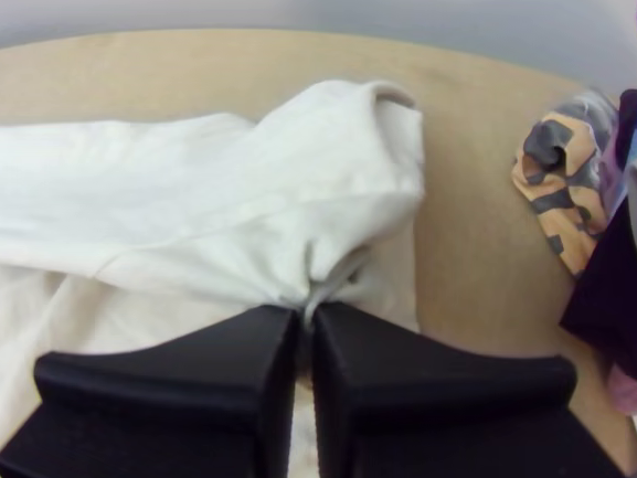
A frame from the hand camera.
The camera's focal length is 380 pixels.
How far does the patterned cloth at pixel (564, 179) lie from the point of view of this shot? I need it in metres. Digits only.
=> 0.193
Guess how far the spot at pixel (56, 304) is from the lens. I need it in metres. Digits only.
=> 0.167
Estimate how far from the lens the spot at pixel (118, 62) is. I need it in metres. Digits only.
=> 0.260
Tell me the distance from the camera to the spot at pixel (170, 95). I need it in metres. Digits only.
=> 0.244
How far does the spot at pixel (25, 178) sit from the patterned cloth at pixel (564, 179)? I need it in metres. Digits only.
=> 0.347
